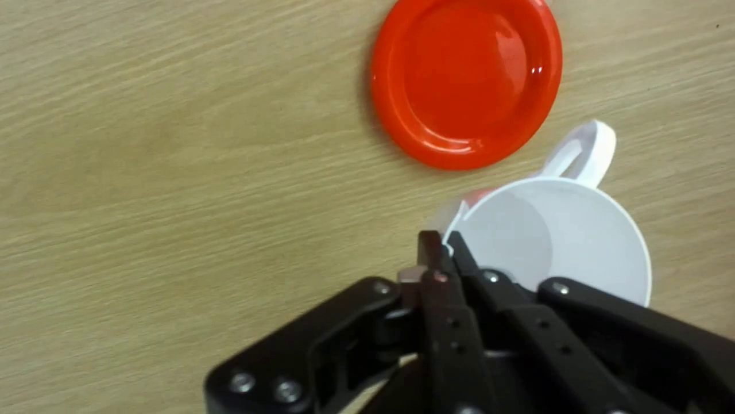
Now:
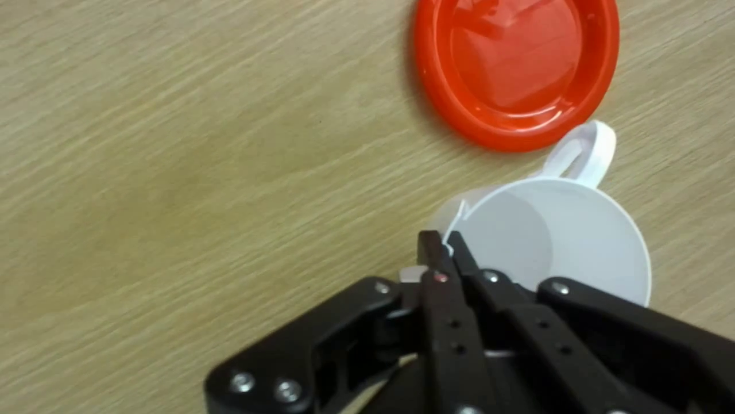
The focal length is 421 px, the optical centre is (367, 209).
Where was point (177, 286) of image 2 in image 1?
[145, 213]
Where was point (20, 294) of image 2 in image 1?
[26, 193]
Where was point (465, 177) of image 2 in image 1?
[396, 179]
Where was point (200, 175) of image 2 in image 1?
[175, 132]
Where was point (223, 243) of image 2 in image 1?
[186, 189]
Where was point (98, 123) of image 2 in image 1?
[99, 74]
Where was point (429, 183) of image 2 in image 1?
[364, 177]
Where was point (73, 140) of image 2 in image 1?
[78, 83]
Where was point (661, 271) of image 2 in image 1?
hidden
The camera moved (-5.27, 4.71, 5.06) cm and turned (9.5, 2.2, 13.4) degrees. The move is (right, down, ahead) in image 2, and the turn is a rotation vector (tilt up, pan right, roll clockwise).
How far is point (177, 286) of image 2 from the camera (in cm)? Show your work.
Same point in image 1: (145, 213)
Lens distortion: small
With the camera's turn undone = (145, 213) rotated by (-9.5, -2.2, -13.4) degrees = (134, 340)
Shift in y = 340 - 286 = 54 px
Pixels from centre = 340 - 209 = 131 px
Depth = (focal length * move down - pixels from centre * move ahead) / shift = (421 * 4.71 - 131 * 5.06) / 54 = (1982.91 - 662.86) / 54 = 1320.05 / 54 = 24.4 cm
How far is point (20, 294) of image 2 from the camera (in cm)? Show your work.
Same point in image 1: (26, 193)
Lens distortion: small
With the camera's turn undone = (26, 193) rotated by (-9.5, -2.2, -13.4) degrees = (4, 350)
Shift in y = 350 - 294 = 56 px
Pixels from centre = 350 - 209 = 141 px
Depth = (focal length * move down - pixels from centre * move ahead) / shift = (421 * 4.71 - 141 * 5.06) / 56 = (1982.91 - 713.46) / 56 = 1269.45 / 56 = 22.7 cm
